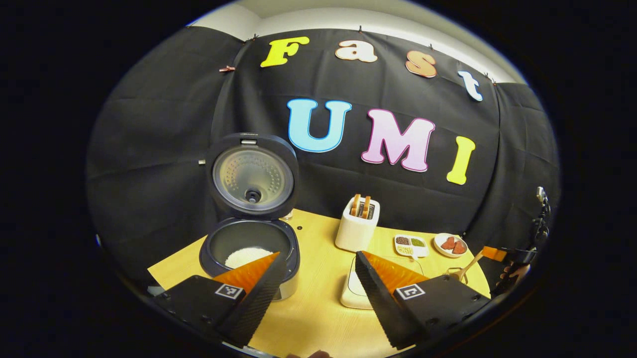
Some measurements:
hey which is further back, the spot at pixel column 290, row 88 or the spot at pixel column 241, row 228
Answer in a sentence. The spot at pixel column 290, row 88 lies farther out.
Which is closest to the camera between the rice cooker at column 249, row 248 and the spot at pixel column 283, row 120? Answer in a sentence. The rice cooker at column 249, row 248 sits closer.
does the spot at pixel column 245, row 88 sit closer to the lens than the spot at pixel column 245, row 232 does
Yes or no? no
the depth at the spot at pixel column 414, row 83? No need to be exact. Answer in a sentence. I'd say 56 centimetres.
What distance separates the spot at pixel column 288, row 279 from the rice cooker at column 249, row 248? No need to be exact. Answer in a sentence. It comes to 22 centimetres.
what is distance of the spot at pixel column 288, row 279 to the camera
No need to be exact. Answer in a sentence. The spot at pixel column 288, row 279 sits about 24 centimetres away.
